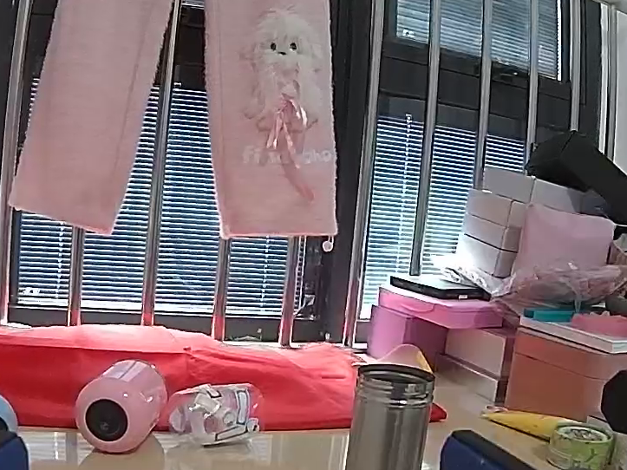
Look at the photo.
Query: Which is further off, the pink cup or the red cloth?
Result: the red cloth
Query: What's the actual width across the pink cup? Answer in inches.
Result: 3.3 inches
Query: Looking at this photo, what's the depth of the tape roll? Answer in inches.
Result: 26.5 inches
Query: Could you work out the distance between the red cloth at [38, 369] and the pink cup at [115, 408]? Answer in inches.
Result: 9.8 inches
